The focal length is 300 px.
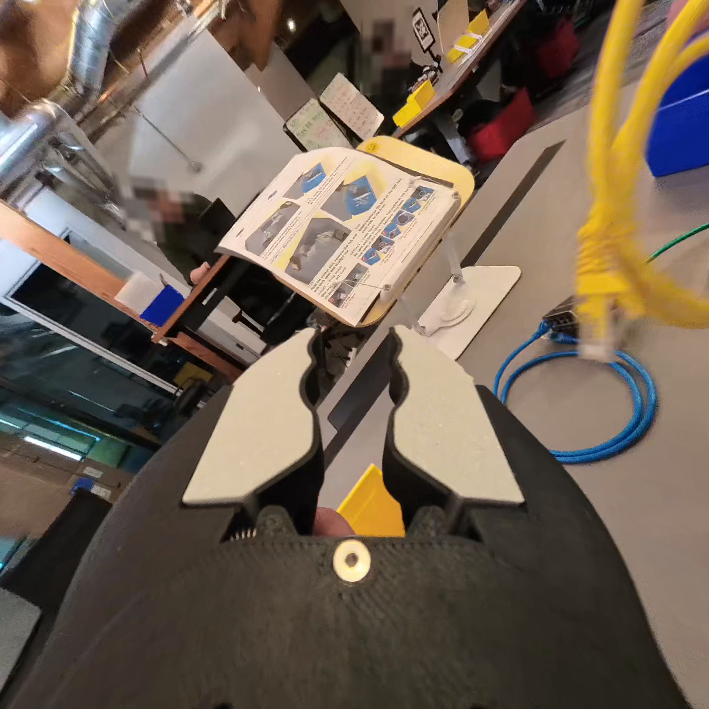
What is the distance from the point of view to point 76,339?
3206 mm

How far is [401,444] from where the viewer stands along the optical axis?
73 mm

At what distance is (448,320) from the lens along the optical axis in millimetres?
574

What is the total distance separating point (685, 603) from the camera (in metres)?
0.213

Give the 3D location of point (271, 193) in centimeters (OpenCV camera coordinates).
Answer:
(-18.1, -34.9, 64.5)

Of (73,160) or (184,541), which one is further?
(73,160)

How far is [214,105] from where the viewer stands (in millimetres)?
3835

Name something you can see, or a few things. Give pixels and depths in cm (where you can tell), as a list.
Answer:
- switch [562, 316]: 35.4 cm
- stand [480, 295]: 56.1 cm
- thin green cord [678, 241]

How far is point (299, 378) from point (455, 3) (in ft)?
10.235

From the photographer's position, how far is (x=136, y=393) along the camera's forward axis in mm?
3757

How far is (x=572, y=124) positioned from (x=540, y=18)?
2993 millimetres

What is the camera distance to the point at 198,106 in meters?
3.770

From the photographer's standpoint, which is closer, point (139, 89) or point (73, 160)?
point (73, 160)

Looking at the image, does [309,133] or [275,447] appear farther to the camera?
[309,133]

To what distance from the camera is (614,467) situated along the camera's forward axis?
0.930ft

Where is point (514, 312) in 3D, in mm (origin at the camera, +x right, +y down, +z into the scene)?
(260, -69, 484)

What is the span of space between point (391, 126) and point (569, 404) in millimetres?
3065

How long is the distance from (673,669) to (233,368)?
280.1 cm
